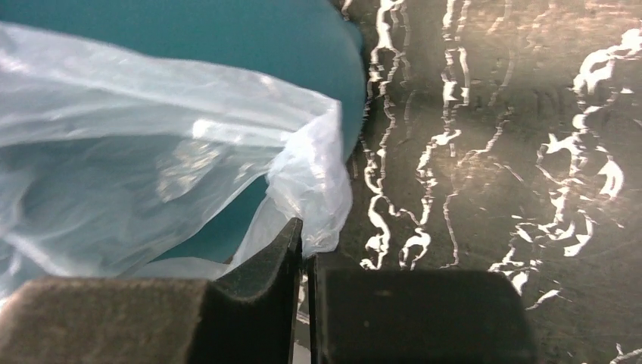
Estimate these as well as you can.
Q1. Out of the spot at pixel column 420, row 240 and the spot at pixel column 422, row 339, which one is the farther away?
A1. the spot at pixel column 420, row 240

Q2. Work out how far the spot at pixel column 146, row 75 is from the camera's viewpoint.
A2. 13.7 cm

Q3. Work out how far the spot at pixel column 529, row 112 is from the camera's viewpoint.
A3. 23.9 cm

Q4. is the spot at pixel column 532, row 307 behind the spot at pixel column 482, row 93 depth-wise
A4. no

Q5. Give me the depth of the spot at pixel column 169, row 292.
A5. 3.8 cm

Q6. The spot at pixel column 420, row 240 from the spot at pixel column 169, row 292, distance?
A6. 30.3 cm

